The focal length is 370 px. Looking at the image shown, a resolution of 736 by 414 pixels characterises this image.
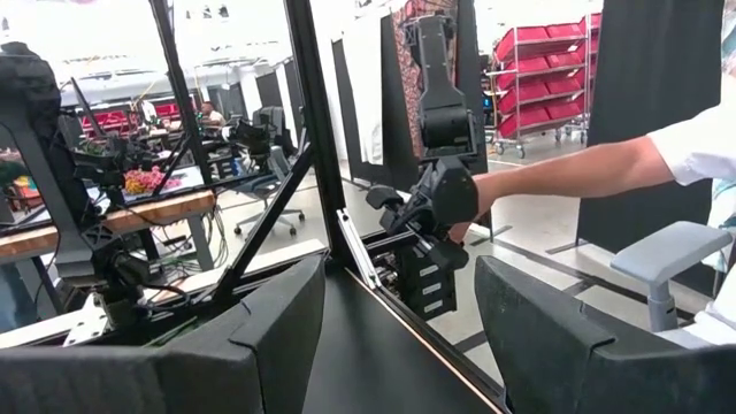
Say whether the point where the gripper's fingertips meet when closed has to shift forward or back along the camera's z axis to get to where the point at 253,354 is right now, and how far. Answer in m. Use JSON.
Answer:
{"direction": "back", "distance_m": 0.053}

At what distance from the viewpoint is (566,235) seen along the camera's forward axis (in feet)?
8.51

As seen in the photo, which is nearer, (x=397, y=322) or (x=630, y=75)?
(x=397, y=322)

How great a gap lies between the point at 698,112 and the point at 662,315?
127.0cm

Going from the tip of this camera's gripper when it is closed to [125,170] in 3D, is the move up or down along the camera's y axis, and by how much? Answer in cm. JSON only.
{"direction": "up", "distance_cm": 19.2}

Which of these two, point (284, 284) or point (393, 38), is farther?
point (393, 38)

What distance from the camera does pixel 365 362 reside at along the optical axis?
439 mm

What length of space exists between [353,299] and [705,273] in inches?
73.60

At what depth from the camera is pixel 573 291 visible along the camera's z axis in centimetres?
196.2

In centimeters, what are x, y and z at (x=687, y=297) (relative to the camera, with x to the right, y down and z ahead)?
(144.8, 39.8, 168.5)

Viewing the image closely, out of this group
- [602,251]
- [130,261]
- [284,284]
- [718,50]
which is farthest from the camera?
[602,251]

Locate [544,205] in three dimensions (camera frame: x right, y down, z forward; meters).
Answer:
(1.487, -0.044, 3.174)

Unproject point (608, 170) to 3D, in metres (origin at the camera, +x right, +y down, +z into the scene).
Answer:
(0.336, -0.056, 0.521)

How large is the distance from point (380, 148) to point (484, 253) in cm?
161.0

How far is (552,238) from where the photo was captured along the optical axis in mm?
2576

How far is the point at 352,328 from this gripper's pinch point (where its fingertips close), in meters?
0.42

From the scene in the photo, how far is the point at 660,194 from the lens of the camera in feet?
5.91

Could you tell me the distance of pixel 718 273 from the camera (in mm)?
1559

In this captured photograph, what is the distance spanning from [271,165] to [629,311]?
74.21 inches

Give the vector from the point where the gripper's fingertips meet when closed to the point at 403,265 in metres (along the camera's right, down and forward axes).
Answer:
(0.055, 0.090, 0.636)

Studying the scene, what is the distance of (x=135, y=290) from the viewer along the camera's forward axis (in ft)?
1.88

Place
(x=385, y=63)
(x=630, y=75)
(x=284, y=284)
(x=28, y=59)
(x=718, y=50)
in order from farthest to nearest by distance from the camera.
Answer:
(x=385, y=63), (x=630, y=75), (x=718, y=50), (x=28, y=59), (x=284, y=284)

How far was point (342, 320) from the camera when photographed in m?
0.53

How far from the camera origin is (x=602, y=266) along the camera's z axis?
7.026ft

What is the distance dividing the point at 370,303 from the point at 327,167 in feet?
0.80

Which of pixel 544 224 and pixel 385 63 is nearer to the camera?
pixel 544 224

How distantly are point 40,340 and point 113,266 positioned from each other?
19.2 centimetres
